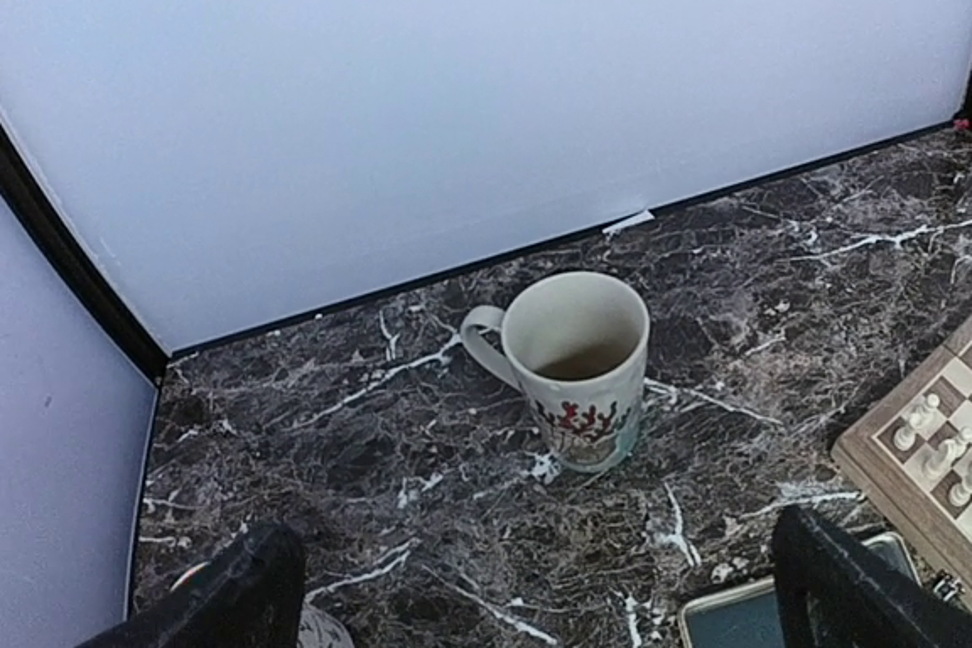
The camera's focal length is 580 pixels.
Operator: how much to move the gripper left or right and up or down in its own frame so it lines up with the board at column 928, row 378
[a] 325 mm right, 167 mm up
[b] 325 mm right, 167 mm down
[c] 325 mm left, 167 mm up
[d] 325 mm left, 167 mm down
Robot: [b] 325 mm right, 167 mm down
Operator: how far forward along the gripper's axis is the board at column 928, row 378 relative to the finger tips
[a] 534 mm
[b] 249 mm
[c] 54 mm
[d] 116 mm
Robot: [b] 249 mm
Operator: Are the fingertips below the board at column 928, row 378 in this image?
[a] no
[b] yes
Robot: [b] yes
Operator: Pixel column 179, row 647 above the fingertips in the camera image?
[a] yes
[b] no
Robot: [b] no
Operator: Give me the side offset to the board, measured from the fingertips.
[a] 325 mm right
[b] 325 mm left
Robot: [a] 325 mm right
